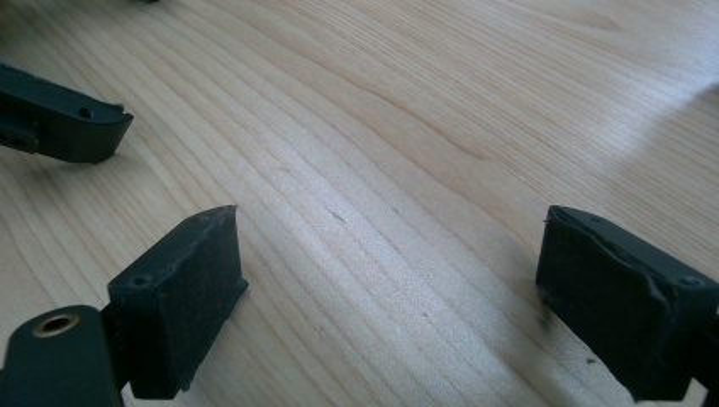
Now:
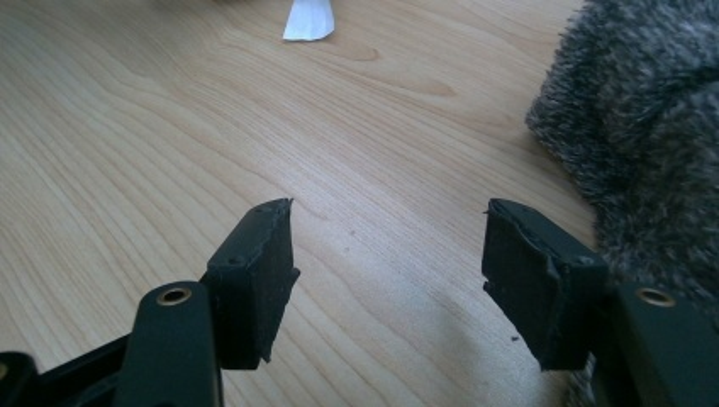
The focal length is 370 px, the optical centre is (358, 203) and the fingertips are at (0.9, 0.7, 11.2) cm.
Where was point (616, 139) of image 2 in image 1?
out of view
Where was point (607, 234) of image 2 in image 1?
out of view
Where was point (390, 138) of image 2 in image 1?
[550, 70]
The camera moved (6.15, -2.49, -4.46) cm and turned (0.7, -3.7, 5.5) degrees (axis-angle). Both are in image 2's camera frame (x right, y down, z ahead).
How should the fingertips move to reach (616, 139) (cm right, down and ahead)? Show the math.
Same point in image 1: out of view, so can't triangulate
Depth ~ 12.8 cm
Right of the camera = (x - centre x) * depth / focal length = (616 - 358) * 12.8 / 370 = 8.9 cm
Down from the camera = (y - centre y) * depth / focal length = (139 - 203) * 12.8 / 370 = -2.2 cm
Offset = (right, down, depth) - fingertips = (8.9, -2.2, 12.8) - (0.9, 0.7, 11.2) = (8.0, -2.9, 1.6) cm
Would the fingertips close on that exact spot? no
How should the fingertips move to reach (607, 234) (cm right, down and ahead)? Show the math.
Same point in image 1: out of view, so can't triangulate
Depth ~ 13.7 cm
Right of the camera = (x - centre x) * depth / focal length = (607 - 358) * 13.7 / 370 = 9.2 cm
Down from the camera = (y - centre y) * depth / focal length = (234 - 203) * 13.7 / 370 = 1.1 cm
Offset = (right, down, depth) - fingertips = (9.2, 1.1, 13.7) - (0.9, 0.7, 11.2) = (8.3, 0.4, 2.5) cm
Would the fingertips close on that exact spot? no
